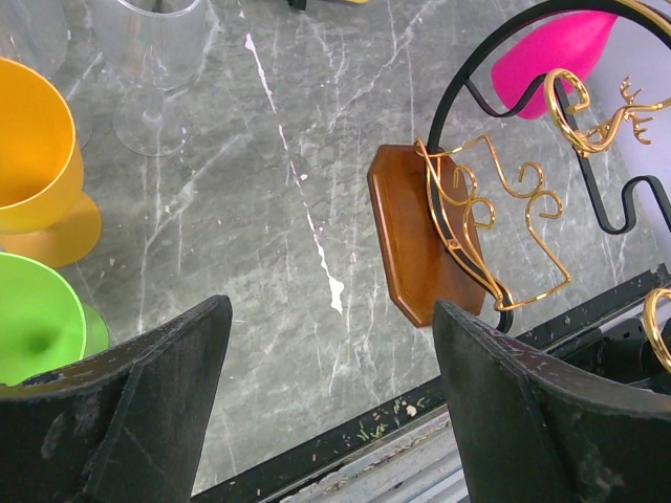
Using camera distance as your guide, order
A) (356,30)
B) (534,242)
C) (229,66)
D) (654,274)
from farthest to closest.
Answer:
1. (654,274)
2. (534,242)
3. (356,30)
4. (229,66)

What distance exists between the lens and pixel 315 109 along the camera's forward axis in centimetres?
46.9

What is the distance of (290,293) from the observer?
410 mm

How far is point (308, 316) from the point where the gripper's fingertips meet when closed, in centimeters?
26.8

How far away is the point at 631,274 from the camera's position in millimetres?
638

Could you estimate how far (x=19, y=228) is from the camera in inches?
8.75

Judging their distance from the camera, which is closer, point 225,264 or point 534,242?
point 225,264

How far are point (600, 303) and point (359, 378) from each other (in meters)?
0.410

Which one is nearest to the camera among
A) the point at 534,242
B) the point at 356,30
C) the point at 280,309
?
the point at 280,309

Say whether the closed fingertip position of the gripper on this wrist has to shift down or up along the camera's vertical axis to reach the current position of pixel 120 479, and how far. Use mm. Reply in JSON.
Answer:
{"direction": "down", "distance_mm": 23}

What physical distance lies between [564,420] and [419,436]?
1.346ft

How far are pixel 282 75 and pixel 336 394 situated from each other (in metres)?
0.350

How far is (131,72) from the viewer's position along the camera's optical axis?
0.276 metres

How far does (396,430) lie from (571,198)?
440 millimetres

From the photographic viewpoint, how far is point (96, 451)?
0.217ft

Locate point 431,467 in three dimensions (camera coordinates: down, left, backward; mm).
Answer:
(225, -102, -428)

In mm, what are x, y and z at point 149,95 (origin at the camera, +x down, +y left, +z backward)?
(-154, 180, -396)

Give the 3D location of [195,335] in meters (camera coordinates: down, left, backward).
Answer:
(0.022, 0.037, -0.110)

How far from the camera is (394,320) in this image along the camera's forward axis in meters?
0.451

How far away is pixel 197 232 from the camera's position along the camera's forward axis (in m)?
0.387

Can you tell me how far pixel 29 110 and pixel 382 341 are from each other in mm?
353

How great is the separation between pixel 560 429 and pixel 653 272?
2.557ft

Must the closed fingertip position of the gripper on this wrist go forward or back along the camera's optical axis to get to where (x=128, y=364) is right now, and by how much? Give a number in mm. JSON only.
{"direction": "back", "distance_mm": 66}

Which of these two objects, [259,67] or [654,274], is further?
[654,274]

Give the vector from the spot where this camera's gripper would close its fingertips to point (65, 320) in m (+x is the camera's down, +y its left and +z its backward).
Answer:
(0.024, 0.175, -0.114)

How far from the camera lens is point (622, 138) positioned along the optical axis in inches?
28.74

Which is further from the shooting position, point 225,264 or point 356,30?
point 356,30
